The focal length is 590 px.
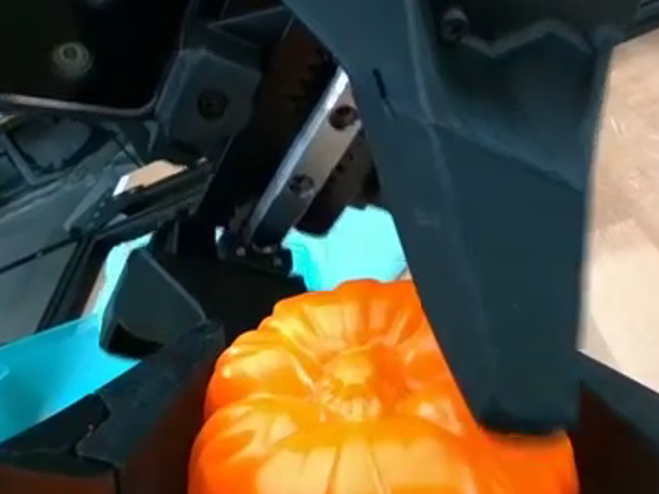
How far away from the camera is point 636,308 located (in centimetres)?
29.6

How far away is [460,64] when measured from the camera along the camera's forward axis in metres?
0.075

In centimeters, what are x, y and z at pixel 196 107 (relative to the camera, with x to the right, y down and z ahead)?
(-3.1, -3.3, 13.6)

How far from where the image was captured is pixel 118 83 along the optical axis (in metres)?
0.134

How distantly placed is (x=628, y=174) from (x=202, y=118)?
31.3cm

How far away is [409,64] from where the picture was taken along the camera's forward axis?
0.240 feet

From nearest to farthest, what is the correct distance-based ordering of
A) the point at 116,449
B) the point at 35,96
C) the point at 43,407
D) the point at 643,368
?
the point at 116,449
the point at 35,96
the point at 643,368
the point at 43,407

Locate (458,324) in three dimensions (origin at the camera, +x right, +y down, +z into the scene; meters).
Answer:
(0.015, 0.009, 0.068)

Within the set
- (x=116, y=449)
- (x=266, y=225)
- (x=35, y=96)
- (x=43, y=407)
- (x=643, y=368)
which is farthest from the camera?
(x=43, y=407)

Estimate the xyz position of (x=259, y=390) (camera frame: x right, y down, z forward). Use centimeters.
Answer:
(-1.0, 2.0, 8.1)

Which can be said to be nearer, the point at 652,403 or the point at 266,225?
the point at 652,403

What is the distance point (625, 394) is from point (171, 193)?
1.854 feet

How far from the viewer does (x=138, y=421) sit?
0.067 metres

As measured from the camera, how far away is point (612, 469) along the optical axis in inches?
2.81

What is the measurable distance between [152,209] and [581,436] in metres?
0.557

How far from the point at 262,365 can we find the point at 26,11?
0.091 m

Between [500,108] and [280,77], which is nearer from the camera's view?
[500,108]

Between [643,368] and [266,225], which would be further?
[643,368]

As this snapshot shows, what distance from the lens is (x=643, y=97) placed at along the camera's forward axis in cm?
41.8

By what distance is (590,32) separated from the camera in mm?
90

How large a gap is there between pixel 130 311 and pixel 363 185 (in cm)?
6.9

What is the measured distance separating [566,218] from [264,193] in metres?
0.096

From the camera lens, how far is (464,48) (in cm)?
7.7
